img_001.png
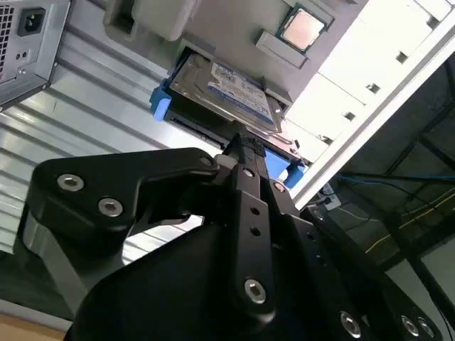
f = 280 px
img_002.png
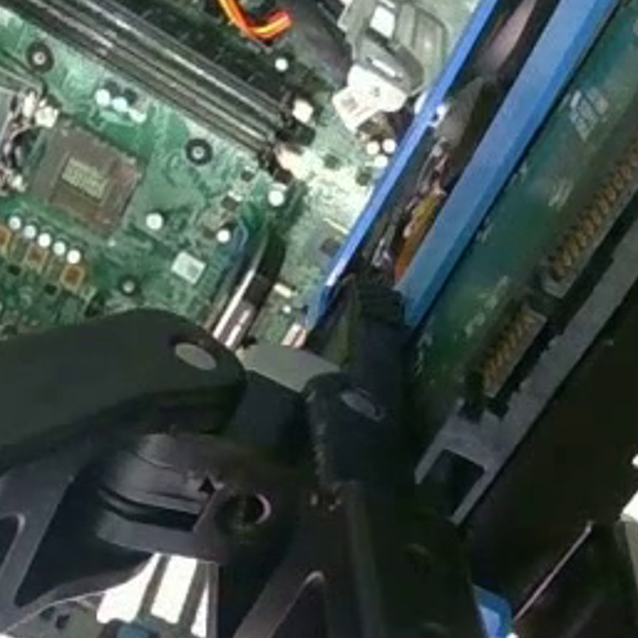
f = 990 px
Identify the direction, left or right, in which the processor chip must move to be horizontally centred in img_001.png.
Left.

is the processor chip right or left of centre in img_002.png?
Left.

